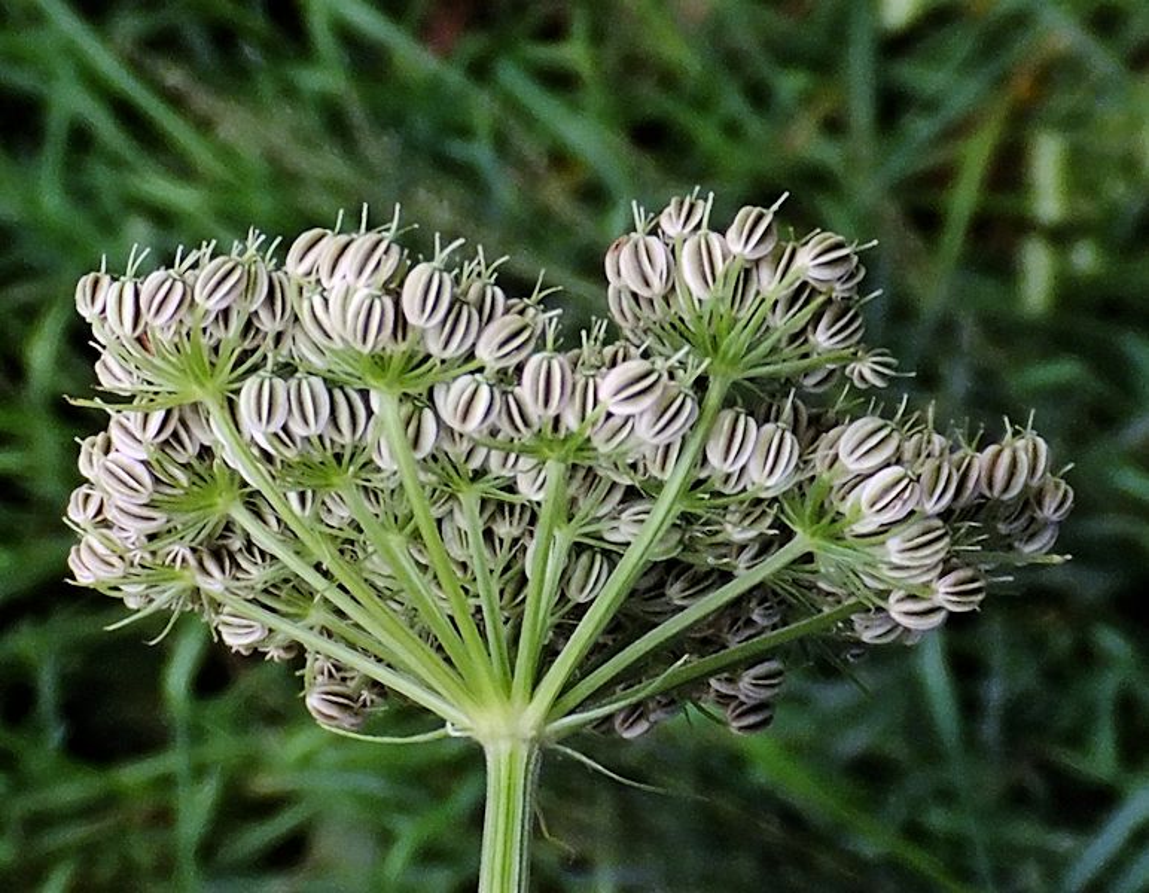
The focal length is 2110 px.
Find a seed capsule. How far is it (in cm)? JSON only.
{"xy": [884, 499], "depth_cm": 11.8}
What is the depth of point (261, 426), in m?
0.116
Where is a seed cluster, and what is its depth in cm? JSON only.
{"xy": [529, 462], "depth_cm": 11.8}
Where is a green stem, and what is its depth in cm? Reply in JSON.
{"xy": [630, 557], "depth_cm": 11.8}
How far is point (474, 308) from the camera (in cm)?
11.7
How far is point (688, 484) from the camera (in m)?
0.118
